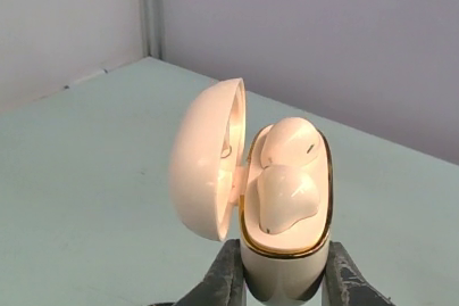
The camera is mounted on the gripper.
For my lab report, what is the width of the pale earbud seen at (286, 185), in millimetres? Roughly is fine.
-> 14 millimetres.
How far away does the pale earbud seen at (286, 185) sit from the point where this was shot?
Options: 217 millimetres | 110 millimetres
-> 110 millimetres
